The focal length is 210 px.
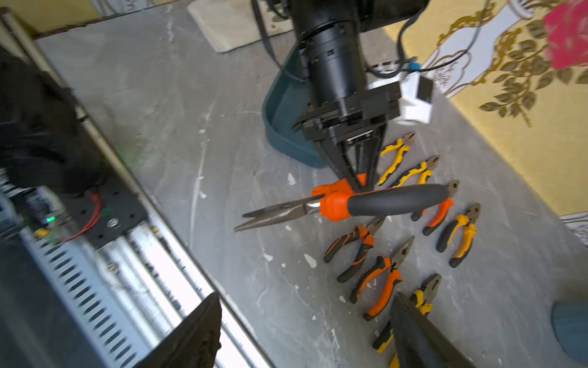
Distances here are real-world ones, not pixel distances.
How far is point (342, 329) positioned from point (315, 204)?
238 mm

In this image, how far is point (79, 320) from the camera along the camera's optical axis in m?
0.27

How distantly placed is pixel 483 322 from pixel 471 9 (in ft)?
2.16

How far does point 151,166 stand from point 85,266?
0.482 ft

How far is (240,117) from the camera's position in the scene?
414mm

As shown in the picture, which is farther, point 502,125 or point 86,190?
point 502,125

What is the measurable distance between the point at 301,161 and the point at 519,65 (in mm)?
567

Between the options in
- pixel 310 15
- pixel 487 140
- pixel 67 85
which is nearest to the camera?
pixel 310 15

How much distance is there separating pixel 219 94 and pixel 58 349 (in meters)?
0.40

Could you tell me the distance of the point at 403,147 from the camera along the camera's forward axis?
0.46 m

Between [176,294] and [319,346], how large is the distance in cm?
21.9

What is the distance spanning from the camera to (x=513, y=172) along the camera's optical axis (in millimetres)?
567

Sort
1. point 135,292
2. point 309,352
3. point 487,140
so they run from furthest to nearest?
point 487,140 > point 309,352 > point 135,292

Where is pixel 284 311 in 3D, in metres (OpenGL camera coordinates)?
(-0.014, -0.181, -0.324)

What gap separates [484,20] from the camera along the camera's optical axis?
0.49 metres

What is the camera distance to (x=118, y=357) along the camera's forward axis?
267 millimetres

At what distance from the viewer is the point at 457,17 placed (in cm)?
52.3

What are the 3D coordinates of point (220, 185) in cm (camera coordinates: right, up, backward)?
(-12.3, -0.2, -36.3)

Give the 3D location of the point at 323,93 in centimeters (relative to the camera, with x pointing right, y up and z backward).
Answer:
(2.9, 8.0, -20.1)

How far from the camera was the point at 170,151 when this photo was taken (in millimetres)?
362

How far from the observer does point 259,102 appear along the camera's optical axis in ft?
1.43

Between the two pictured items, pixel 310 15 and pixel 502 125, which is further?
pixel 502 125

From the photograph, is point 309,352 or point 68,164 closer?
point 68,164
